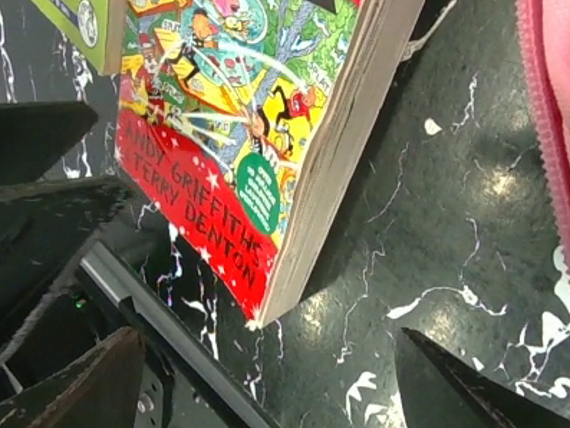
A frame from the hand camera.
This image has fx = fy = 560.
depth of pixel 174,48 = 24 centimetres.
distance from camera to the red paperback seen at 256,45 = 20 centimetres.
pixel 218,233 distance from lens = 27 centimetres.
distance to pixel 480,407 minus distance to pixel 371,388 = -18 centimetres.
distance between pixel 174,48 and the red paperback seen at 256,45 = 6 centimetres.
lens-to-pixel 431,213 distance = 20 centimetres.
